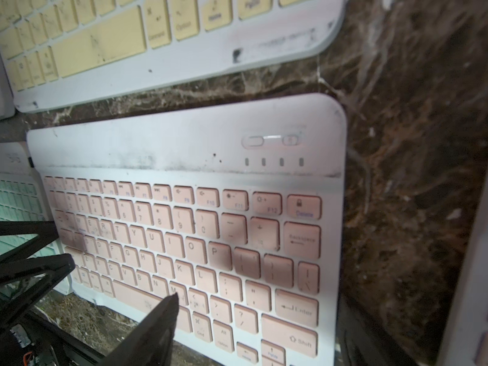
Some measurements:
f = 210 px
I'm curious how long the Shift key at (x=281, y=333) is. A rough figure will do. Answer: 0.03 m
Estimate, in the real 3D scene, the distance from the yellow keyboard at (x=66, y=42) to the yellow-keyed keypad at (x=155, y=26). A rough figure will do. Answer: 0.08 m
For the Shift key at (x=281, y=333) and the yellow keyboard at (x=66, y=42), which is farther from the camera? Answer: The yellow keyboard
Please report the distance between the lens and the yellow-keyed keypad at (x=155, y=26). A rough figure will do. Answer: 0.10 m
